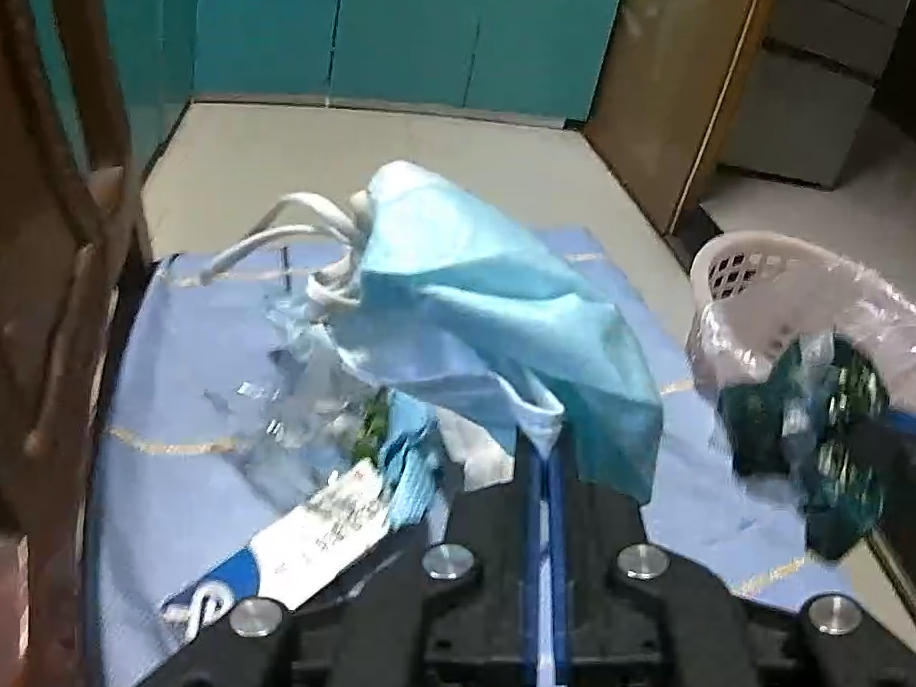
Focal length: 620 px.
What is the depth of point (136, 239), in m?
0.365
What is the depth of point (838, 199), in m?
2.220
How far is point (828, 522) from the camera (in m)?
0.182
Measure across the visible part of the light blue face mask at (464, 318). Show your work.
Physical span ≈ 4.1 cm
Opposite edges: (419, 398), (518, 226)
Apparent span = √((518 - 419)² + (398 - 226)²) = 198 px
